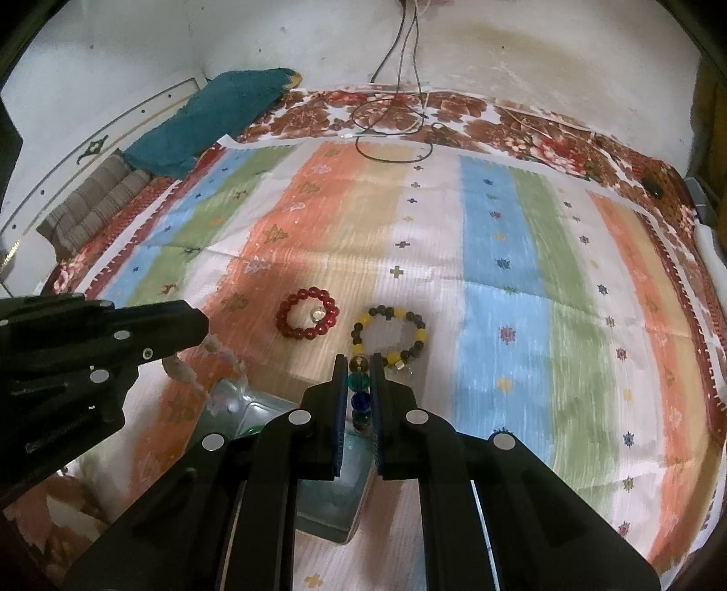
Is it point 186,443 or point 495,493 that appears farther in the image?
point 186,443

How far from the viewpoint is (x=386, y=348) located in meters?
0.294

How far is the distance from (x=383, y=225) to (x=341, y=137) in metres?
0.374

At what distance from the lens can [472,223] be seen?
40.8cm

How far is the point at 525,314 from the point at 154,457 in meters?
0.461

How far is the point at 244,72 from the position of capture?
0.755 m

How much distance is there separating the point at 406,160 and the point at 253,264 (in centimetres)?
38.3

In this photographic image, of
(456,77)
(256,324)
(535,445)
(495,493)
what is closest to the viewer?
(495,493)

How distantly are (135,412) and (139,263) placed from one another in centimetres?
30.5

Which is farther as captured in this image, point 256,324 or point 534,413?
point 256,324

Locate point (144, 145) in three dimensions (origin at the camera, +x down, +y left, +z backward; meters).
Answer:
(-0.489, 0.702, -0.589)

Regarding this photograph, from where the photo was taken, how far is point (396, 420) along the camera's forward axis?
7.9 cm

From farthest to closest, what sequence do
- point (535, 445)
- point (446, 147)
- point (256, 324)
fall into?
point (446, 147)
point (256, 324)
point (535, 445)

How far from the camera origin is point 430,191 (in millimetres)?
466

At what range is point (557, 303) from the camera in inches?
12.13

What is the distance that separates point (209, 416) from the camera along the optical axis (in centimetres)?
19.6

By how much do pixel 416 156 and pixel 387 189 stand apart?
0.529ft

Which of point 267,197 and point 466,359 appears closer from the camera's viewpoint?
point 466,359

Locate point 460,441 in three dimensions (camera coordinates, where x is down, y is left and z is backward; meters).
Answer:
(0.041, -0.028, -0.068)

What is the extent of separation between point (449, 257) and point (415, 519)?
0.316m

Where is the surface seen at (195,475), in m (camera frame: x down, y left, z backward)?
(0.045, 0.043, -0.051)

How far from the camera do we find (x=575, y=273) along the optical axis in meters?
0.342

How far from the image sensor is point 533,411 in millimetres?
234
